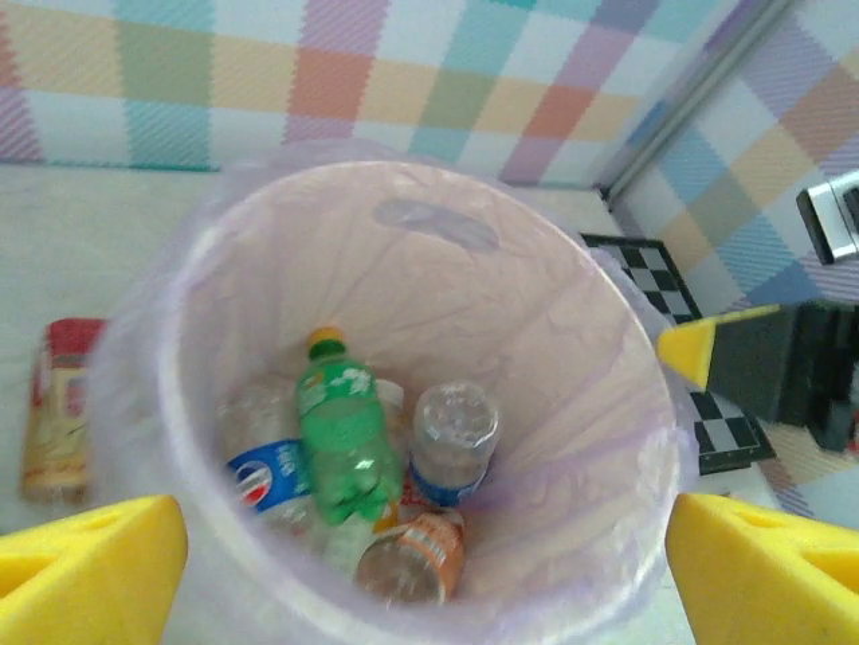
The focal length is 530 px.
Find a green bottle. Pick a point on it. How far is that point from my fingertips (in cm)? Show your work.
Where the fingertips would meet: pixel (426, 523), depth ≈ 9.3 cm
Green bottle: pixel (341, 445), depth ≈ 34.4 cm
Ahead = object depth − fingertip depth = 34.4 − 9.3 = 25.1 cm
Right of the fingertips ≈ -5.3 cm
Down from the fingertips ≈ 4.4 cm
Total distance = √(ahead² + right² + down²) = √(25.1² + (-5.3)² + 4.4²) = 26.0 cm
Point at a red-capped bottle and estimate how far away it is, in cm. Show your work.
Location: (58, 410)
Edges: (51, 500), (70, 317)
Apparent span = √((70 − 51)² + (500 − 317)²) = 184 px
Real span ≈ 14.4 cm
Depth = focal length × real span ÷ apparent span = 530 × 14.4 ÷ 184 = 41.5 cm
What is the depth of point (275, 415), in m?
0.379
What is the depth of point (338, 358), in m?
0.399
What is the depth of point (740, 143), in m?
0.772
